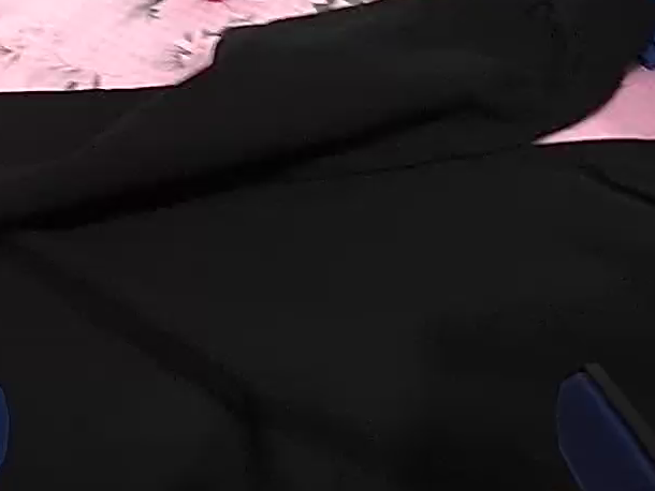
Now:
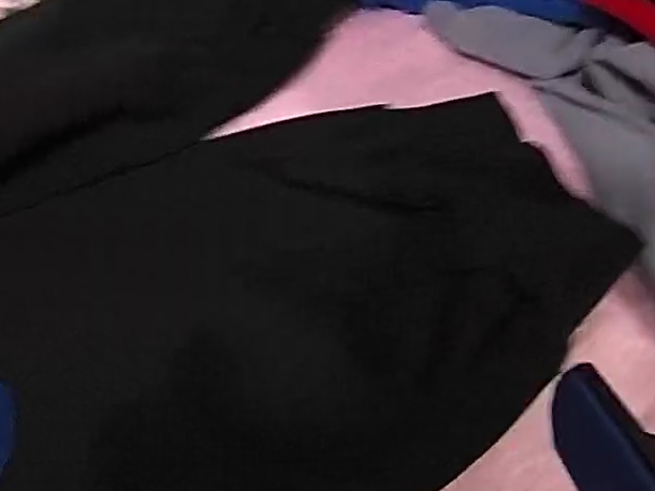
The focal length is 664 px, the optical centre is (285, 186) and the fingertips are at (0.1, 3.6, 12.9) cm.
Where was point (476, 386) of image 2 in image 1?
out of view
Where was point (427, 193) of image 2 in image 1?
out of view
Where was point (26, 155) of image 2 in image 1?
[383, 127]
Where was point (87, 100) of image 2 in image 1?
[445, 90]
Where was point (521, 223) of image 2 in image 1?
out of view
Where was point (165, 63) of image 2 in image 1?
[502, 77]
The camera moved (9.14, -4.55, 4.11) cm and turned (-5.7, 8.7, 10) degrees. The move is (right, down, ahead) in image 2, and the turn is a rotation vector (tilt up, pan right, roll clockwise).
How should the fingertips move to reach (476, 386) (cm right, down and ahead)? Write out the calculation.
Same point in image 1: out of view, so can't triangulate
Depth by eye: about 17.0 cm
Right of the camera: about 5.2 cm
Down from the camera: about 5.5 cm
Offset = (right, down, depth) - fingertips = (5.2, 5.5, 17.0) - (0.1, 3.6, 12.9) = (5.1, 1.9, 4.1) cm
Would the fingertips close on that exact spot? no
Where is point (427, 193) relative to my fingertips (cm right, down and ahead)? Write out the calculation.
Same point in image 1: out of view, so can't triangulate
Depth by eye: about 21.5 cm
Right of the camera = (x - centre x) * depth / focal length = (427 - 285) * 21.5 / 664 = 4.6 cm
Down from the camera = (y - centre y) * depth / focal length = (193 - 186) * 21.5 / 664 = 0.2 cm
Offset = (right, down, depth) - fingertips = (4.6, 0.2, 21.5) - (0.1, 3.6, 12.9) = (4.5, -3.4, 8.6) cm
Would the fingertips close on that exact spot? no
